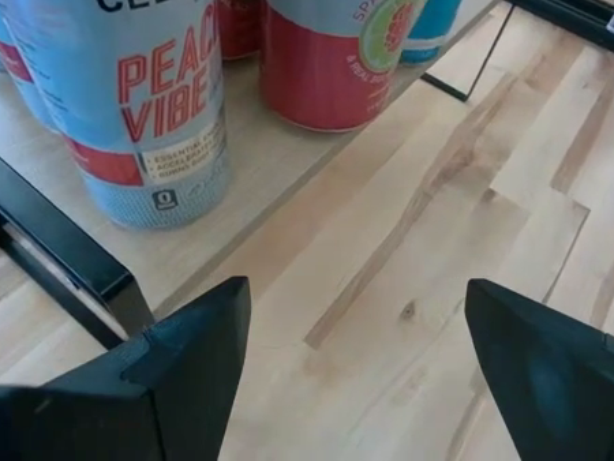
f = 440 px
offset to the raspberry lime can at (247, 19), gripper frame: left: 4.5cm, then up: 7.4cm, then forward: 13.8cm
